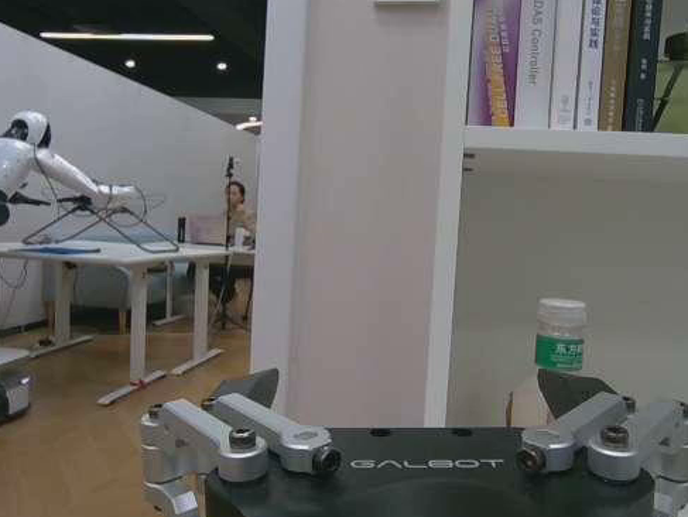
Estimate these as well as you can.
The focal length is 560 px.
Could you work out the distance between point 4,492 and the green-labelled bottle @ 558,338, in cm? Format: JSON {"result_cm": 218.6}
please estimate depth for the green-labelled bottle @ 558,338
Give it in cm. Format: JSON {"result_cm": 45.7}
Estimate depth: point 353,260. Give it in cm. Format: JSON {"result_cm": 73.0}
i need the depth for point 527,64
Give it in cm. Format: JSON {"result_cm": 48.8}
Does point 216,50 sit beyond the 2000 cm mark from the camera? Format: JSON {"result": false}
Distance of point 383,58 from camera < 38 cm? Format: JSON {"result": false}
